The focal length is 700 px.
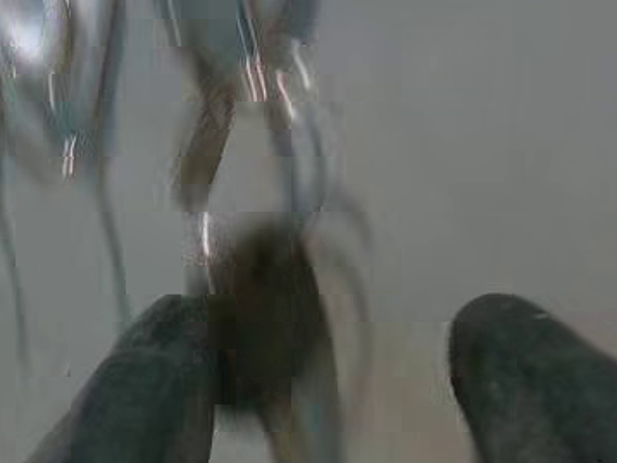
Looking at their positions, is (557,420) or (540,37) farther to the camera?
(540,37)

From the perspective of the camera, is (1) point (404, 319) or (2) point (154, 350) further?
(1) point (404, 319)

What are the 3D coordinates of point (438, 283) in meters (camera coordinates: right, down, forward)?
(0.020, 0.008, 0.106)

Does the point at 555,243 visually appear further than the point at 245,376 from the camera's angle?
No

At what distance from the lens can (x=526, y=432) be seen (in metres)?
0.074

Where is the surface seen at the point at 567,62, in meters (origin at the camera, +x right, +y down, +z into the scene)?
(0.032, -0.021, 0.091)

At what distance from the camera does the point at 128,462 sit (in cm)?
6.1

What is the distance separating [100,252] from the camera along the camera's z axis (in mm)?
160

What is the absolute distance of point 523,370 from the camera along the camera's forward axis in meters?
0.079

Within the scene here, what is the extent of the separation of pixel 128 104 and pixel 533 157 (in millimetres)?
81

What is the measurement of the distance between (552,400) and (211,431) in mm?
40

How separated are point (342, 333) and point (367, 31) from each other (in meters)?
0.047

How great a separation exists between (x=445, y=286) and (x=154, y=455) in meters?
0.056

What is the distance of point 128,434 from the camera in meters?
0.064

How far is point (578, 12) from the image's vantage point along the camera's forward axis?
0.089 metres

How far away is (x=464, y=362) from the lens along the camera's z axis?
0.310 feet

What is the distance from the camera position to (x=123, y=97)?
0.140m
